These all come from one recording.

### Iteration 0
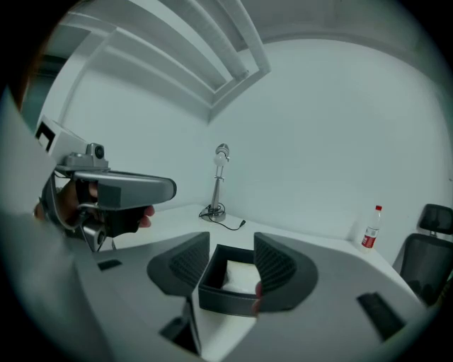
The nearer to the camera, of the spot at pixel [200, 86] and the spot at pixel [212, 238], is the spot at pixel [212, 238].
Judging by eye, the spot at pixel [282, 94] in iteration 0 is 53.6 cm from the camera.

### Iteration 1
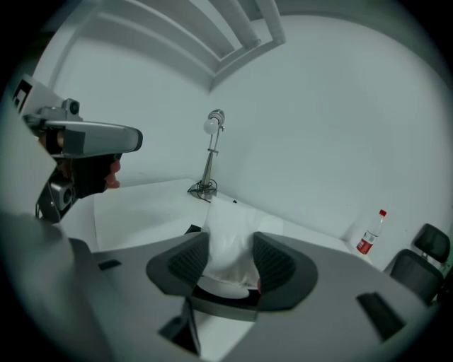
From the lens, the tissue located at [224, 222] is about 11.3 cm away.

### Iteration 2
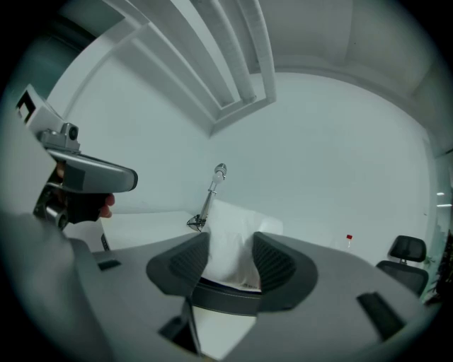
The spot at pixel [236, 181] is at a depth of 75.2 cm.
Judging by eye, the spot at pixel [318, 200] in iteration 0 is 45.1 cm from the camera.
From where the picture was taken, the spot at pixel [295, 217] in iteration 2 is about 55.4 cm away.
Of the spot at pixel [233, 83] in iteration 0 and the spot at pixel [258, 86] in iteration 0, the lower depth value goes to the spot at pixel [258, 86] in iteration 0.
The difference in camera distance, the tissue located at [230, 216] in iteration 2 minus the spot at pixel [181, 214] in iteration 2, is -61.3 cm.
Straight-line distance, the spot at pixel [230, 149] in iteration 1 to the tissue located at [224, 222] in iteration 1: 57.2 cm.
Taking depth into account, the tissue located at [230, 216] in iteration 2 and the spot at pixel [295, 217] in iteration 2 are 61.5 cm apart.
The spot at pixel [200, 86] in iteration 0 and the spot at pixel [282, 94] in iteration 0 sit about 65.2 cm from each other.
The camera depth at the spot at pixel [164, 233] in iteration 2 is 43.9 cm.
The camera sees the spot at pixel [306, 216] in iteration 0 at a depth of 47.7 cm.
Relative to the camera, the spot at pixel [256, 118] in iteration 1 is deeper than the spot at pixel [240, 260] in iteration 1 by 42.6 cm.
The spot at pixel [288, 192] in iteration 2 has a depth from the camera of 59.8 cm.
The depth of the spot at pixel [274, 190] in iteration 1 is 51.6 cm.
